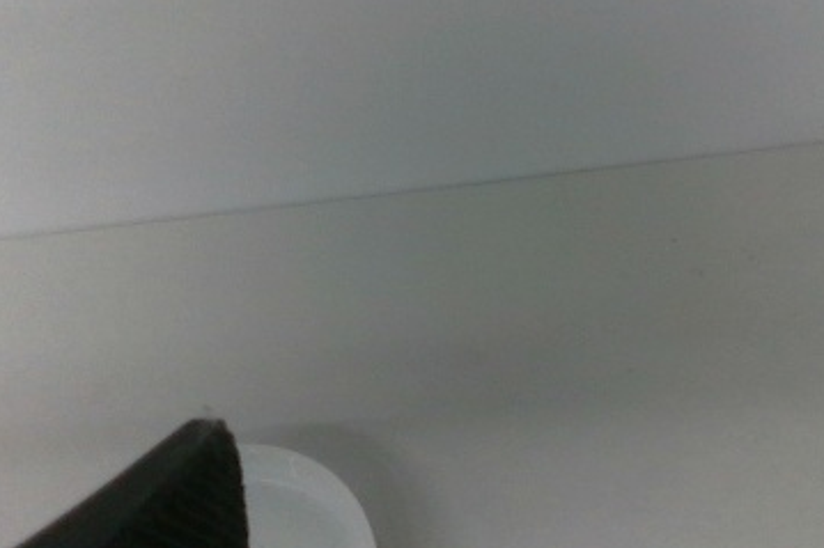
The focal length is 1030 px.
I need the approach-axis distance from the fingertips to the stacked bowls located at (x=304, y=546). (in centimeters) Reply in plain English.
31.9 centimeters.
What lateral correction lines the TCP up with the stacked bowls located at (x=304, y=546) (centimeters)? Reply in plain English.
About 10.0 centimeters left.
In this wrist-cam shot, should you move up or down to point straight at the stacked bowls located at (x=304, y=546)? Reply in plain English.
Should be down.
